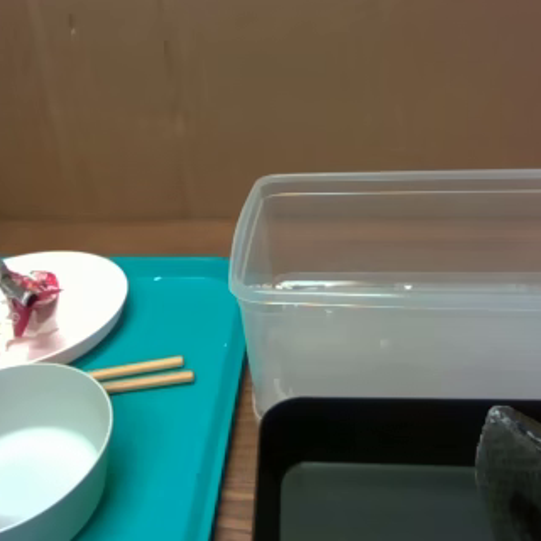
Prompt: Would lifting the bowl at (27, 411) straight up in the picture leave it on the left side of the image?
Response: Yes.

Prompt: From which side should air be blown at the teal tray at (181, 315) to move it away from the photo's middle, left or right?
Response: Right.

